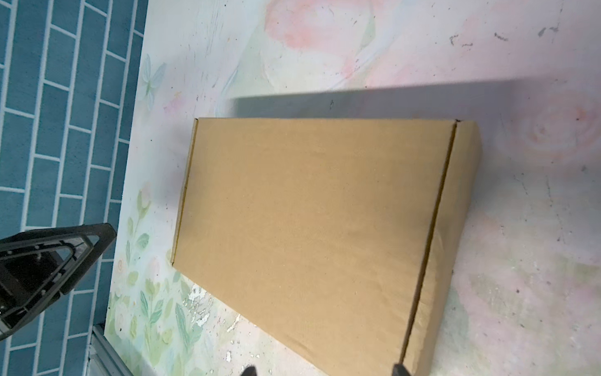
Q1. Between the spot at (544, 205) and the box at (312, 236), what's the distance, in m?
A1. Approximately 0.146 m

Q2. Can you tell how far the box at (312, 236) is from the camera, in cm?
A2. Approximately 20.0 cm

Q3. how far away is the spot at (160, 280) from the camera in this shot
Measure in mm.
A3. Approximately 455 mm

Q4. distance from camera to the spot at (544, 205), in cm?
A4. Approximately 15.7 cm

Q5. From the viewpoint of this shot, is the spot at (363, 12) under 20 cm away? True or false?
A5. False

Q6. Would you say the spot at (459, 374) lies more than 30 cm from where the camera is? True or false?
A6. False

